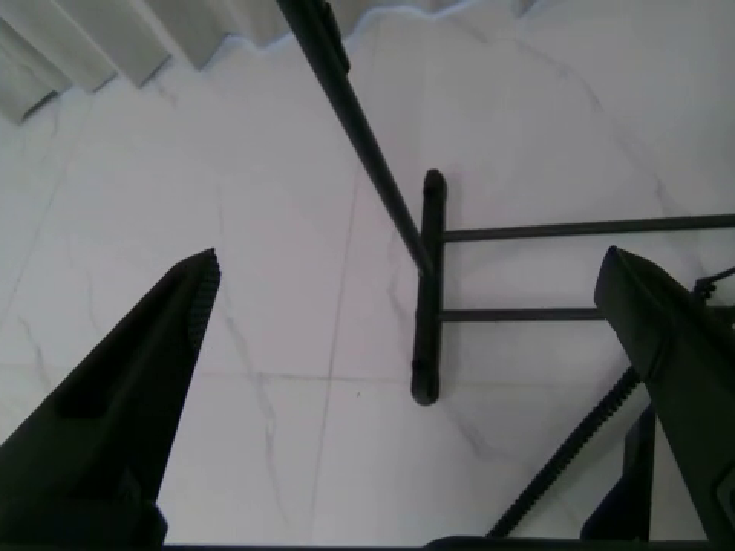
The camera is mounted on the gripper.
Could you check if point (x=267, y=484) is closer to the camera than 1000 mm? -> Yes
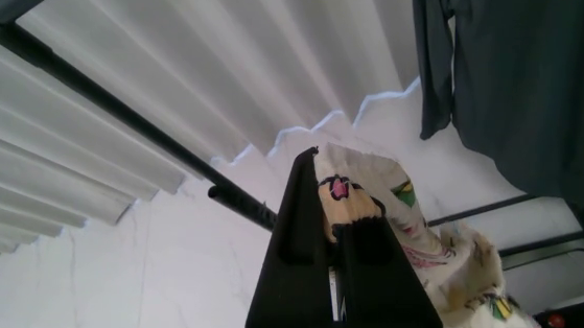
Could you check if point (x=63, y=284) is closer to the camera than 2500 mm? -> Yes
